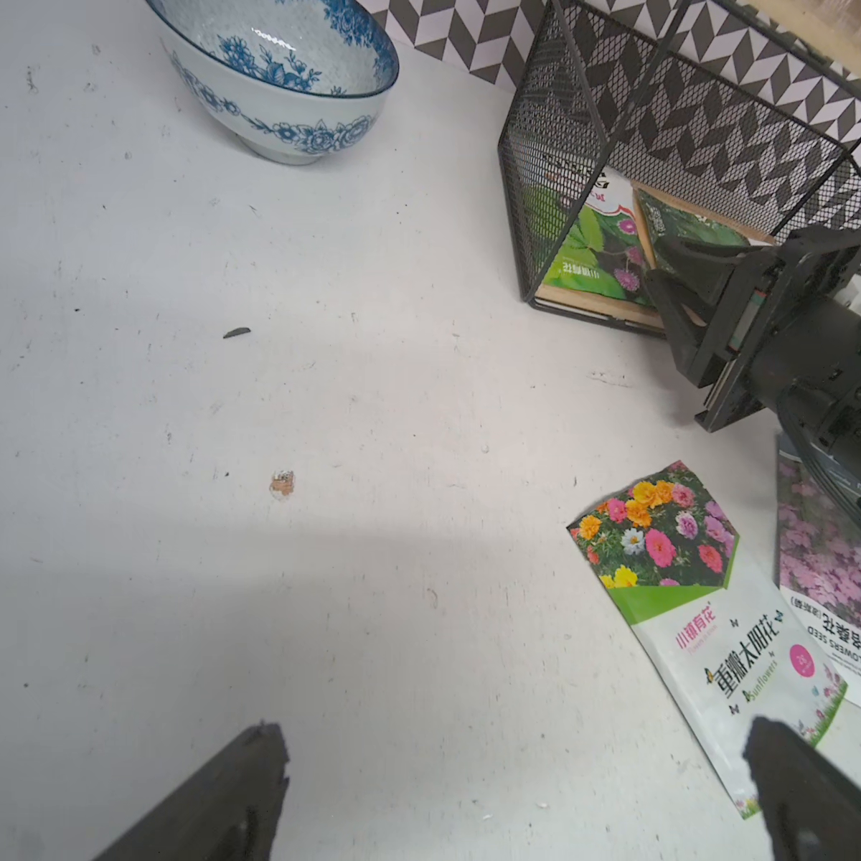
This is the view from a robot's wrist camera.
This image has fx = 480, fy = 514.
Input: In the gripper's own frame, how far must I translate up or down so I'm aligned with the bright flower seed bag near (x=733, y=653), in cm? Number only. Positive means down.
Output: 11.5
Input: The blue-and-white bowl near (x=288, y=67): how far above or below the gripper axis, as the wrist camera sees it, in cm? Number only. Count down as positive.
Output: -15.0
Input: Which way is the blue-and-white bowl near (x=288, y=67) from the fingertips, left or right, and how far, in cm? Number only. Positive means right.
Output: -11.5
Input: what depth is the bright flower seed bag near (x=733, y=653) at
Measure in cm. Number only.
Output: 25.3
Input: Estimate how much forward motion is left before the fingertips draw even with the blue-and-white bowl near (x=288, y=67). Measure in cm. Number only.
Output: 29.3
